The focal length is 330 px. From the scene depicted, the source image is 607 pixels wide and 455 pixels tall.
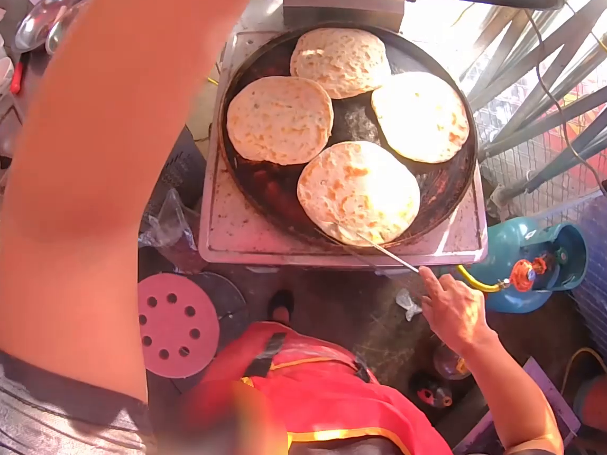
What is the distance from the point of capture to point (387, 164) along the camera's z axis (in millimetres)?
651

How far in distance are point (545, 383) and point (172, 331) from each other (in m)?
1.270

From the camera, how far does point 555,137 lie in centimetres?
86.0

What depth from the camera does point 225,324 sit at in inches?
49.11

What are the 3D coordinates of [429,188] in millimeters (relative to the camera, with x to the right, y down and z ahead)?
(266, -79, 644)

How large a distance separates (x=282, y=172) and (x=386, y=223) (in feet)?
0.760

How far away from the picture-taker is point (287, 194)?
2.088 ft

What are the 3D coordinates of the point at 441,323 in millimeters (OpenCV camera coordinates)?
(190, 135, 406)

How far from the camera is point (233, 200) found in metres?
0.675

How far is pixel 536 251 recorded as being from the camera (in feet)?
2.620

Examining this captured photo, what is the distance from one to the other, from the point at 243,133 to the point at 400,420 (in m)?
0.595

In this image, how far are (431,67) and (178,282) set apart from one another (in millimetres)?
890

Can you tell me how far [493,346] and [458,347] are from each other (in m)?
0.051

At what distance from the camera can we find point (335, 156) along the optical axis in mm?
648

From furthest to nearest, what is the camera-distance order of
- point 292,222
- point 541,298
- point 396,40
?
1. point 541,298
2. point 396,40
3. point 292,222

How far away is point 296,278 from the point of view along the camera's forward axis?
128.7cm

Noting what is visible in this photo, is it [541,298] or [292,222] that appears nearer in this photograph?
[292,222]

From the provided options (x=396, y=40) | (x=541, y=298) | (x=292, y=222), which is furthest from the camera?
(x=541, y=298)

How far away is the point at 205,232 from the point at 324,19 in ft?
2.028

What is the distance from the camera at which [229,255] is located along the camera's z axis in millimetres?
634

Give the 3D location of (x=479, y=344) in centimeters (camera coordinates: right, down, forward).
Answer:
(23.5, 16.0, 36.9)
